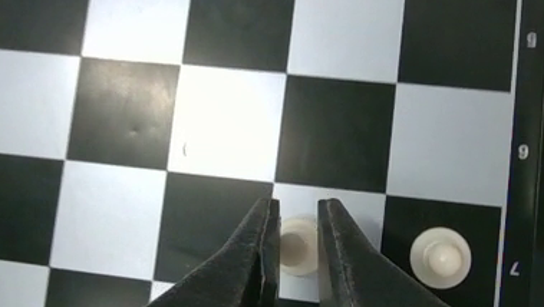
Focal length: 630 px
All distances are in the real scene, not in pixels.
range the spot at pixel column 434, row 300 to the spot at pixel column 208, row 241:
101 mm
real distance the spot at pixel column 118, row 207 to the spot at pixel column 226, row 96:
45 mm
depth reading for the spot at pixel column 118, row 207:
183 mm
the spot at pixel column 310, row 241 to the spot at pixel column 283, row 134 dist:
31 mm
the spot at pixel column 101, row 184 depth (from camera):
185 mm
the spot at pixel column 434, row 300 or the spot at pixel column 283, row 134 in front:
the spot at pixel column 434, row 300
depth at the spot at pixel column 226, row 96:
182 mm
